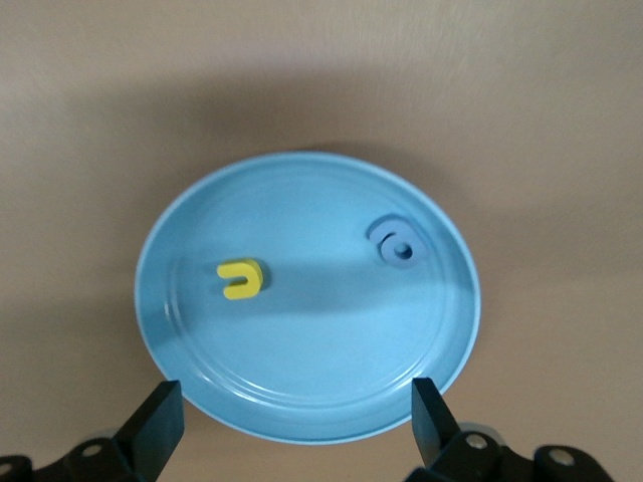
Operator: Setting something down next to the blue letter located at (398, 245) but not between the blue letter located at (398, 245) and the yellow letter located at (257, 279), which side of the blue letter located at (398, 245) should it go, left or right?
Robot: Right
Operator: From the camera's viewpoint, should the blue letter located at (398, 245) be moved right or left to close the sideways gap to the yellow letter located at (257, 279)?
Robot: Left
